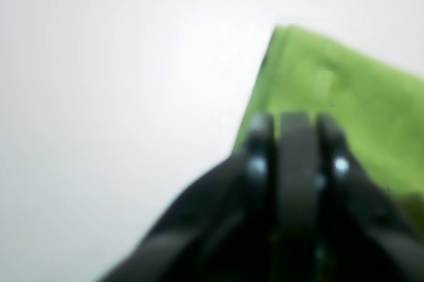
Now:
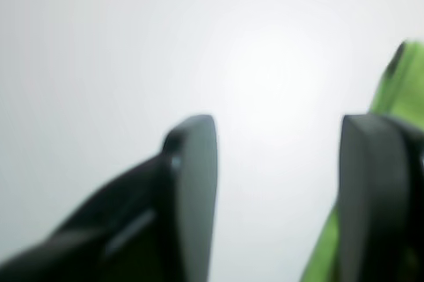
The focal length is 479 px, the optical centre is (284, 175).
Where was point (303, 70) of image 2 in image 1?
[166, 71]
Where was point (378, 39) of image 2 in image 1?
[265, 21]
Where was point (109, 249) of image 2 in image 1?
on the gripper
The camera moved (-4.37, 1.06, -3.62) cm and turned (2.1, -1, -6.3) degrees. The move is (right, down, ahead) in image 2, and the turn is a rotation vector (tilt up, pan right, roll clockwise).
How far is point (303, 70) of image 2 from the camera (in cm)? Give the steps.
Same point in image 1: (166, 71)
Lens distortion: small
Without the rotation = (166, 71) rotated by (-2.1, 1, 6.3) degrees = (187, 78)
Shift in x = 187 − 303 = -116 px
Pixels from centre = 187 − 284 = -97 px
Depth = (focal length × move right − pixels from centre × move ahead) / shift = (479 × (-4.37) − (-97) × (-3.62)) / (-116) = (-2093.23 − 351.14) / (-116) = -2444.37 / (-116) = 21.1 cm
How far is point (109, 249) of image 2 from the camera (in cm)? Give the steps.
Same point in image 1: it moves with the camera, so can't triangulate
Estimated depth ≈ 7.3 cm
